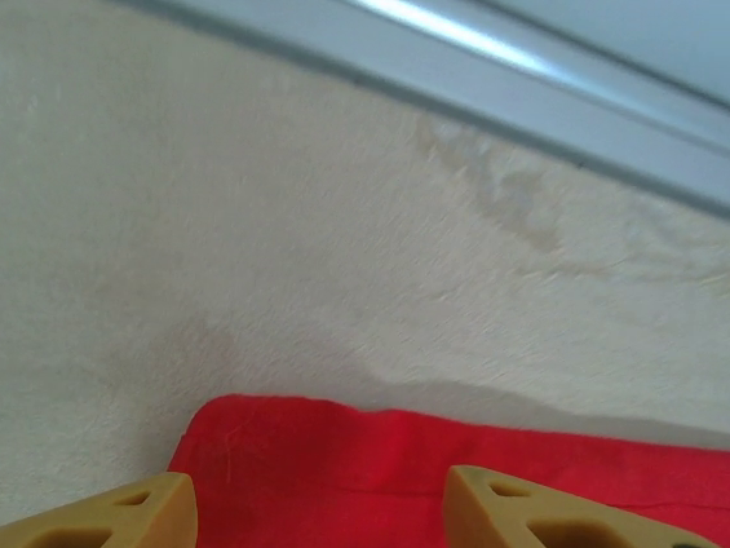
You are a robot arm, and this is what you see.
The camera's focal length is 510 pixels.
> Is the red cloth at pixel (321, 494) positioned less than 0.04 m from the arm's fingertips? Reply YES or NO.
YES
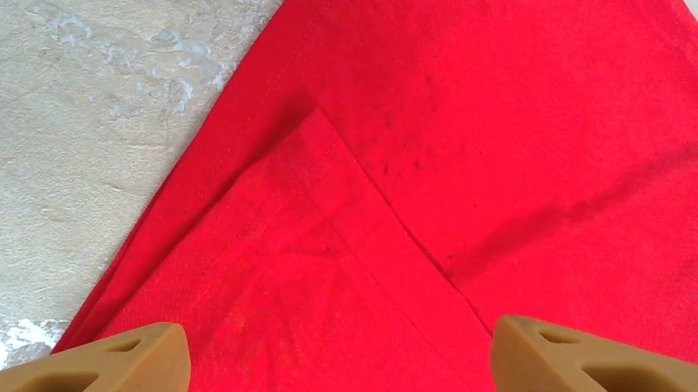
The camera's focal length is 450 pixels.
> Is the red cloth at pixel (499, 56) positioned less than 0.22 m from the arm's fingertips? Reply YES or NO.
YES
